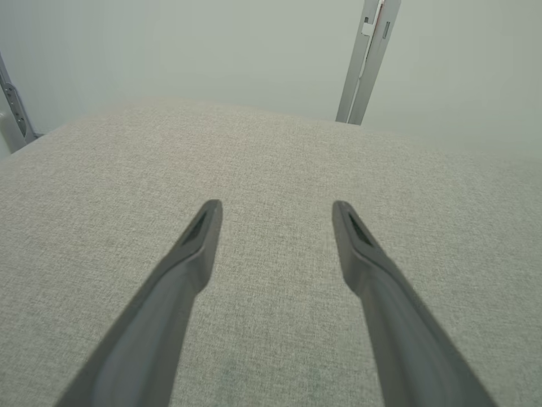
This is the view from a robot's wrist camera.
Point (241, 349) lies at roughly 16.7 centimeters from the camera.
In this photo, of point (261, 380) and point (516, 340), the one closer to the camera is point (261, 380).
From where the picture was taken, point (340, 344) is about 17.4 centimeters away.
